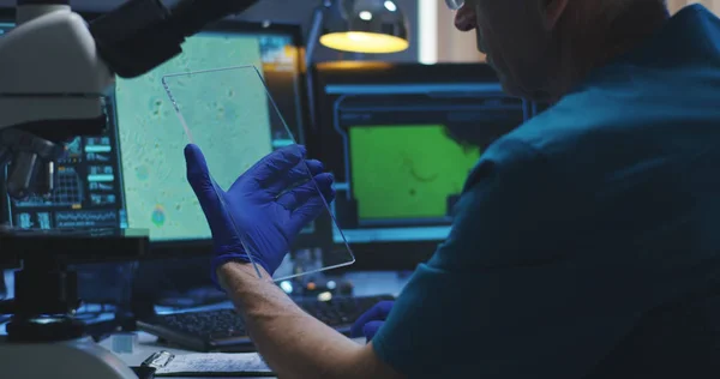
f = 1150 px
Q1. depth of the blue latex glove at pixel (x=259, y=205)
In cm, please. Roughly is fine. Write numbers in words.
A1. One hundred thirty centimetres

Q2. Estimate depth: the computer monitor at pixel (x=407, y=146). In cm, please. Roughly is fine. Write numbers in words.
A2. One hundred seventy-three centimetres

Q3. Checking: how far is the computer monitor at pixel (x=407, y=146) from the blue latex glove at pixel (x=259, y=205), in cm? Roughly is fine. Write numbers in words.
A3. Forty-seven centimetres

